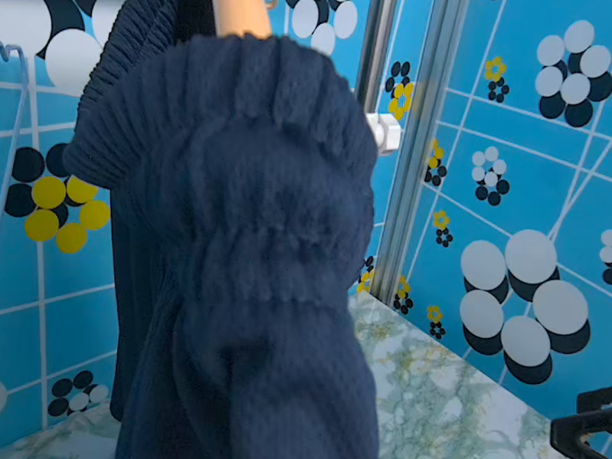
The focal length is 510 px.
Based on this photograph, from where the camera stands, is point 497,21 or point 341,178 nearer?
point 341,178

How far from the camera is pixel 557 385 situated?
2.607 ft

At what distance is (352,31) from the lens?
28.42 inches

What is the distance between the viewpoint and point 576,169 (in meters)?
0.730

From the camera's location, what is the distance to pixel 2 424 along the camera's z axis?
0.562 metres

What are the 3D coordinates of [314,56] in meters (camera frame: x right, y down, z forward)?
(0.001, -0.025, 0.086)

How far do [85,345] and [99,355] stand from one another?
0.093 feet

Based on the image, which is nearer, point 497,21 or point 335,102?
point 335,102

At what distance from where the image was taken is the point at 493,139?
0.808 m

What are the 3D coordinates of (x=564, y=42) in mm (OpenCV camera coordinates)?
(330, -219, 720)

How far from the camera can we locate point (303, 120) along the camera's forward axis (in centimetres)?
8.3

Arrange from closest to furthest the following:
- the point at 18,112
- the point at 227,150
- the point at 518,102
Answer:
the point at 227,150 < the point at 18,112 < the point at 518,102

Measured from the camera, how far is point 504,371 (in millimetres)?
856

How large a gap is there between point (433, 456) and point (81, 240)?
0.506 m

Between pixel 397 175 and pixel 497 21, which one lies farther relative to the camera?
pixel 397 175

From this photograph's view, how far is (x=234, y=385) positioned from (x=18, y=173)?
50.0 centimetres

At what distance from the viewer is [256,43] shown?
8.6 centimetres

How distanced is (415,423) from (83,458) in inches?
17.30

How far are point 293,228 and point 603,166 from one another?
2.417 feet

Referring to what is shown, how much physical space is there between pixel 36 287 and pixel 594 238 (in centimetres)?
70.8

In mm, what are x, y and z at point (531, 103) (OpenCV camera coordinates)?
(309, -157, 758)

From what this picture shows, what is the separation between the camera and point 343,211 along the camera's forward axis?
81mm

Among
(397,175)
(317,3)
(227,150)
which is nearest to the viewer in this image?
(227,150)
